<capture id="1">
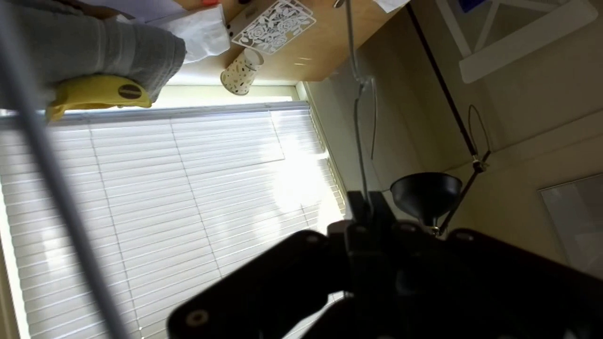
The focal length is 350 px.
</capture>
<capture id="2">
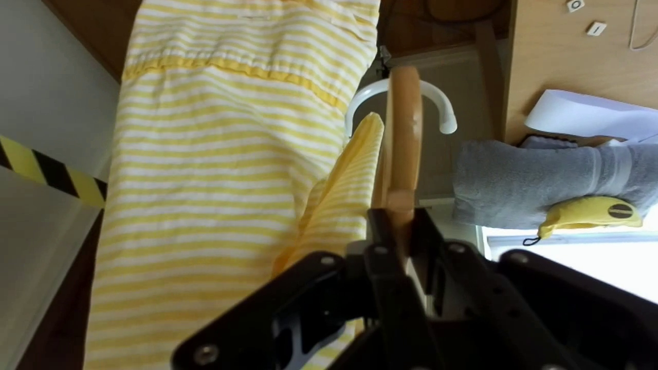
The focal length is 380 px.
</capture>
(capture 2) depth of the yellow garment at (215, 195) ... 0.19 m
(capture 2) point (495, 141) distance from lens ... 0.78 m
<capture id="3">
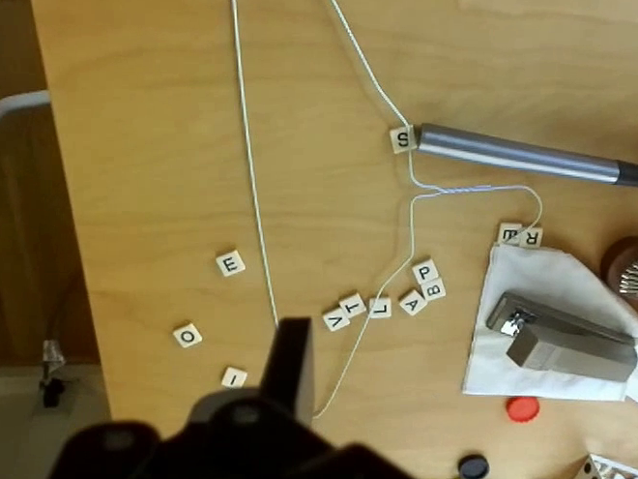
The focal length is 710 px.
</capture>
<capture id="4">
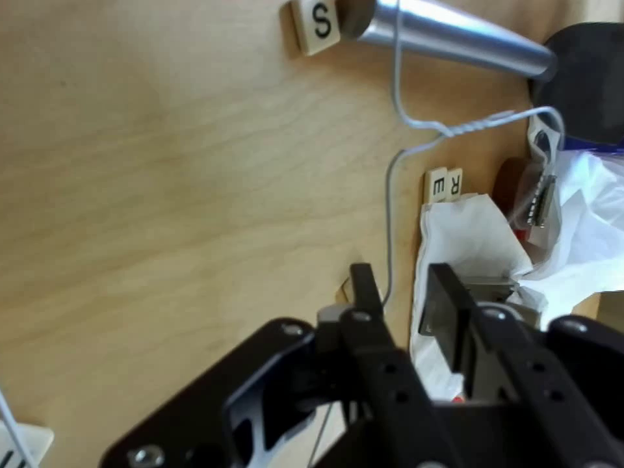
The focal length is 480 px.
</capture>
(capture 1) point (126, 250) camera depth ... 0.81 m
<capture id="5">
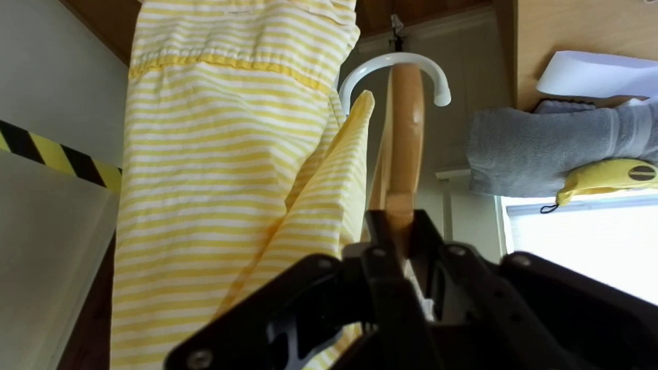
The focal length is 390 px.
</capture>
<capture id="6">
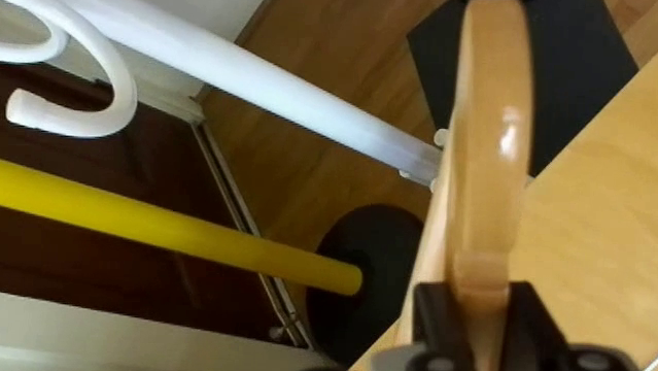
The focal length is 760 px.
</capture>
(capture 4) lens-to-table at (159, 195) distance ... 0.15 m
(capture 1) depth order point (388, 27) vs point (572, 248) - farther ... point (388, 27)
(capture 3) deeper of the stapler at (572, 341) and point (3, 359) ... point (3, 359)
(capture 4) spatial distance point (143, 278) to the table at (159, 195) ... 0.03 m
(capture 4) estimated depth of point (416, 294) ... 0.28 m
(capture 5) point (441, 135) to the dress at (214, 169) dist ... 1.07 m
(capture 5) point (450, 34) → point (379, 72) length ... 0.28 m
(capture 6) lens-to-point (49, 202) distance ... 1.10 m
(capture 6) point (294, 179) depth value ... 1.89 m
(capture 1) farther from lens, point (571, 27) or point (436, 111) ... point (436, 111)
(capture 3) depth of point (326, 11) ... 0.51 m
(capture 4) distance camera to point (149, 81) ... 0.14 m
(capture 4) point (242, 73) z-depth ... 0.16 m
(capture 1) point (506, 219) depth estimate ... 1.55 m
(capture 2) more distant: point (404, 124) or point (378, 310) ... point (404, 124)
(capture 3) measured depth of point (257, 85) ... 0.53 m
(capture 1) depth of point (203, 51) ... 0.84 m
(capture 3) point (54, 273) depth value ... 1.45 m
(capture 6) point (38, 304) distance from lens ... 1.22 m
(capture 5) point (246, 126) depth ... 0.24 m
